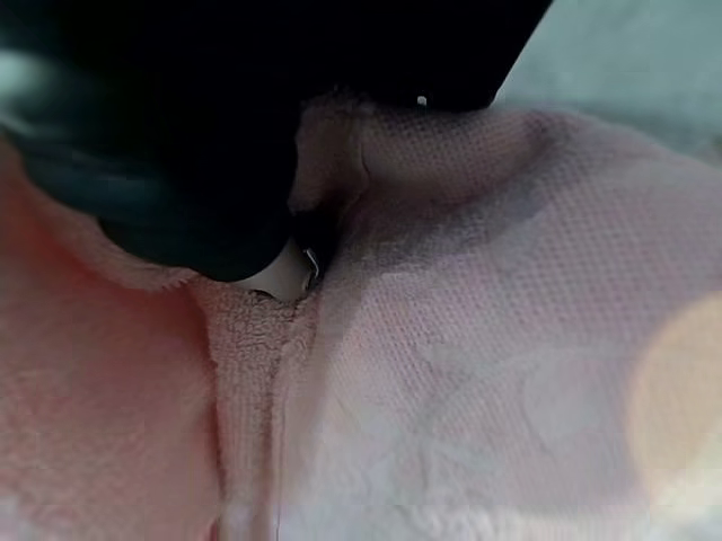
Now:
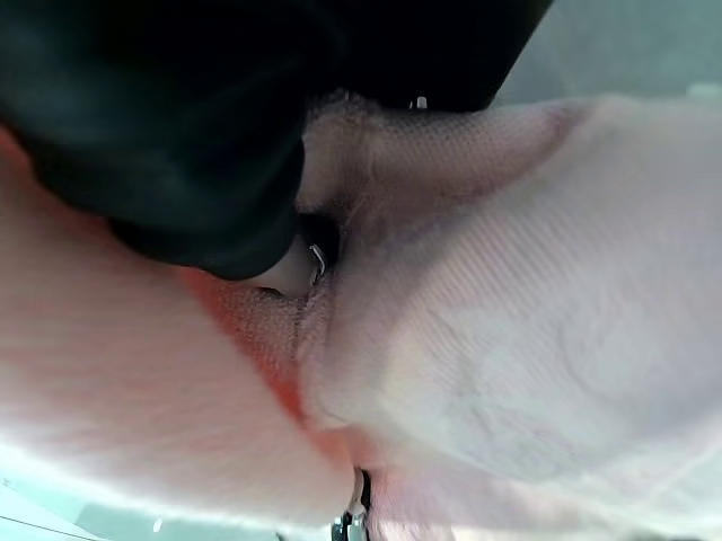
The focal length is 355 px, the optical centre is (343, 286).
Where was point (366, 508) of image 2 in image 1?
out of view
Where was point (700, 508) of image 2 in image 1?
out of view
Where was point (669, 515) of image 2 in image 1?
out of view
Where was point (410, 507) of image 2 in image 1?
out of view
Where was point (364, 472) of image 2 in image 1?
out of view
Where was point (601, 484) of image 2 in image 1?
out of view
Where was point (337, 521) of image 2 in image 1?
out of view
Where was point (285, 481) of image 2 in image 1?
out of view
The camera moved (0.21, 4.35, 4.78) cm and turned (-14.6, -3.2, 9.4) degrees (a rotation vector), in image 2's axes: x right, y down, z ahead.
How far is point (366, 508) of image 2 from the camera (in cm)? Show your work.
In image 1: out of view, so can't triangulate
Depth ≈ 20.1 cm
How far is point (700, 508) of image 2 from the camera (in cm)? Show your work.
In image 1: out of view, so can't triangulate
Depth ≈ 12.8 cm
